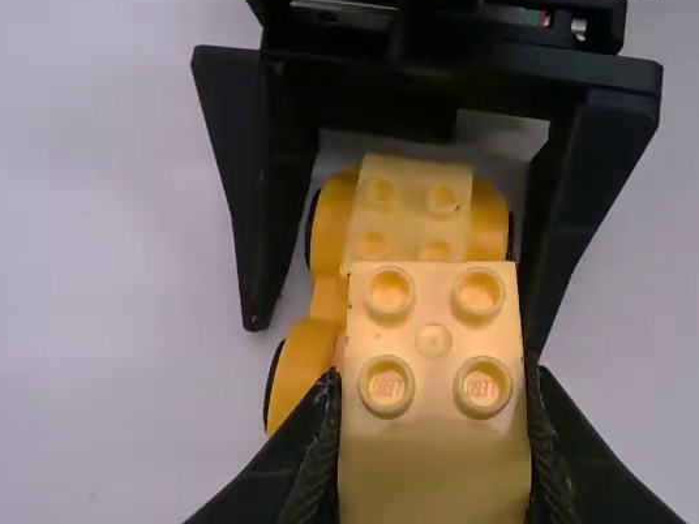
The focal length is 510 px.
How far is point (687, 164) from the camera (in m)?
0.20
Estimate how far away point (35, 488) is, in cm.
13.6
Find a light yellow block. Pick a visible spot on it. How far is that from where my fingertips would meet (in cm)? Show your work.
Where the fingertips would meet: pixel (418, 400), depth ≈ 9.5 cm
Light yellow block: pixel (434, 439), depth ≈ 8.4 cm
Ahead = object depth − fingertip depth = 8.4 − 9.5 = -1.1 cm
Right of the fingertips ≈ 0.3 cm
Down from the fingertips ≈ 0.3 cm
Straight-line distance = √(ahead² + right² + down²) = √((-1.1)² + 0.3² + 0.3²) = 1.2 cm
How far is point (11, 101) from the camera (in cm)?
19.9
